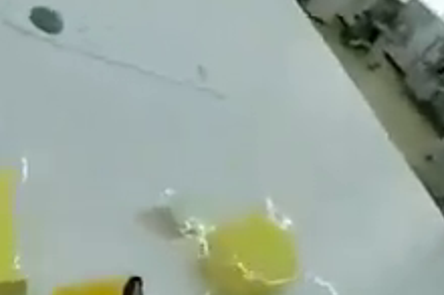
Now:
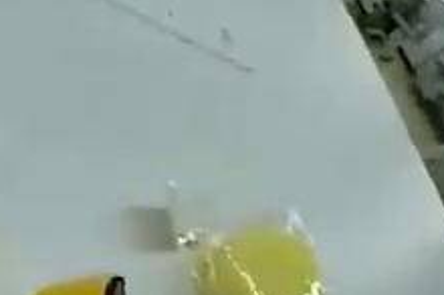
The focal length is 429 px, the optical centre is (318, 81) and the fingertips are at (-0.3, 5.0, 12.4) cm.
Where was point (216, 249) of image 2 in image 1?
[210, 233]
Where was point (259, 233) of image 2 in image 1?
[243, 221]
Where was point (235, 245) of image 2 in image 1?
[224, 232]
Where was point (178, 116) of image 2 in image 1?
[171, 140]
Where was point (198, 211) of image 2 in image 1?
[193, 205]
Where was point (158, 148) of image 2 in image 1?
[158, 165]
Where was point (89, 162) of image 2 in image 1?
[109, 180]
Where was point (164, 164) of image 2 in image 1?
[164, 176]
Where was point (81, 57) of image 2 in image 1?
[91, 105]
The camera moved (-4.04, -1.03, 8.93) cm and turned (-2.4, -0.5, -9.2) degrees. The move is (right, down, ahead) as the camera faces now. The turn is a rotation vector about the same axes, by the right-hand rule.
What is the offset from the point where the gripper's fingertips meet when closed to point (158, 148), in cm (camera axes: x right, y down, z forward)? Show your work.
Match in image 1: (158, 165)
Lens distortion: large, but it mostly cancels out here
Corrected for the turn = (158, 165) rotated by (2.4, 0.5, 9.2) degrees = (153, 120)
Disparity in y = 120 - 148 = -28 px
Pixels from centre = 120 - 81 = 39 px
Depth = (focal length × move down - pixels from centre × move ahead) / disparity = (429 × (-1.03) - 39 × 8.93) / (-28) = (-441.87 - 348.27) / (-28) = -790.14 / (-28) = 28.2 cm
Right of the camera ≈ -11.2 cm
Down from the camera ≈ 4.6 cm
Offset = (right, down, depth) - fingertips = (-11.2, 4.6, 28.2) - (-0.3, 5.0, 12.4) = (-10.9, -0.4, 15.8) cm
Between the fingers? no
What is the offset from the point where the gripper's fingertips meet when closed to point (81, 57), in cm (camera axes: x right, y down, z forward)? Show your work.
Match in image 1: (91, 105)
Lens distortion: too large to triangulate
Depth by eye ≈ 25.8 cm
Right of the camera ≈ -16.0 cm
Down from the camera ≈ -1.6 cm
Offset = (right, down, depth) - fingertips = (-16.0, -1.6, 25.8) - (-0.3, 5.0, 12.4) = (-15.7, -6.6, 13.4) cm
Between the fingers? no
